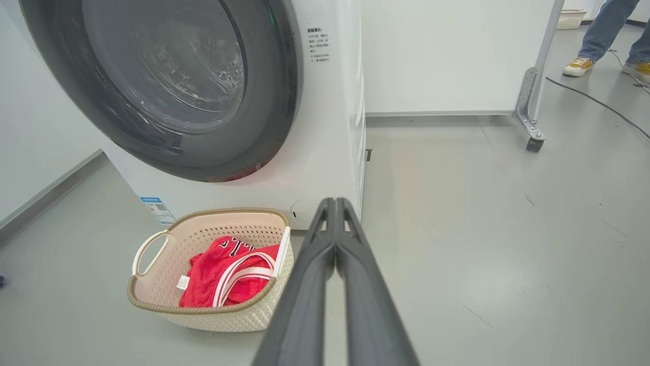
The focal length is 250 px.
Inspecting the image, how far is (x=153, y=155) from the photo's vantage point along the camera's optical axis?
0.504 m

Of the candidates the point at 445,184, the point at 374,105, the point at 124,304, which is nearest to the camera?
the point at 124,304

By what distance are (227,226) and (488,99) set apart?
0.983m

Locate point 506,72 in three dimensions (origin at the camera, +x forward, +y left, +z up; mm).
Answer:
(821, -613, 435)

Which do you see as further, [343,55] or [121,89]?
[121,89]

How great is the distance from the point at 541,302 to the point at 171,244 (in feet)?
2.541

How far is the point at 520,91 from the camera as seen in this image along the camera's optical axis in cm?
85.0

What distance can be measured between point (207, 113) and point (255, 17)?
0.240 meters

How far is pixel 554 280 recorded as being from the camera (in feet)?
1.628

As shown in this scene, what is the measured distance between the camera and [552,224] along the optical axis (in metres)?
0.600

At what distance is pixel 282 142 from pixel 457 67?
76.1cm

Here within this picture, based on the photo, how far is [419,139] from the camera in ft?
3.233

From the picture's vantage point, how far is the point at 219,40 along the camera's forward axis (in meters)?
0.407

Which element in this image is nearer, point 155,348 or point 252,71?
point 252,71

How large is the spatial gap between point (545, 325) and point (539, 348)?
50 mm

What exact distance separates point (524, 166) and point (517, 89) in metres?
0.293

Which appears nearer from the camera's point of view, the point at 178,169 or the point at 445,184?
the point at 178,169

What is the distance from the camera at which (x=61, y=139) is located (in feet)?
3.008

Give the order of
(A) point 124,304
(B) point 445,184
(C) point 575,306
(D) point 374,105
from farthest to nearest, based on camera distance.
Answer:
(D) point 374,105 > (B) point 445,184 > (A) point 124,304 > (C) point 575,306

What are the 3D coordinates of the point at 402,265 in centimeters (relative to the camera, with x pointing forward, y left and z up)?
(57.5, -17.9, -14.8)

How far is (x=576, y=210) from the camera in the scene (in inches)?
24.46

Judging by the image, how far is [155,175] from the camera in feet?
1.938

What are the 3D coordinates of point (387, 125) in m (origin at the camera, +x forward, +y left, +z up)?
(1.110, -0.276, 0.340)
